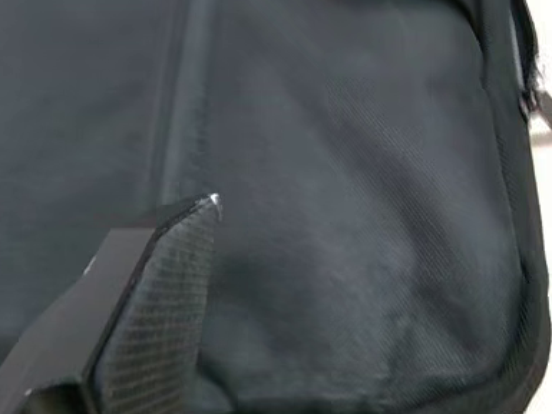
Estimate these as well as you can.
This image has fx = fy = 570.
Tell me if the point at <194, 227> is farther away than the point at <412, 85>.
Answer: no
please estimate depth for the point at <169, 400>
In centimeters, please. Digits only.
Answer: 8.1
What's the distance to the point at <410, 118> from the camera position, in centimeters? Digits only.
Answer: 16.4
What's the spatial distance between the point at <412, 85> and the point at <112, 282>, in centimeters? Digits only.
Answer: 12.6
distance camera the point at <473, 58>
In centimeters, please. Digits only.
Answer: 17.5
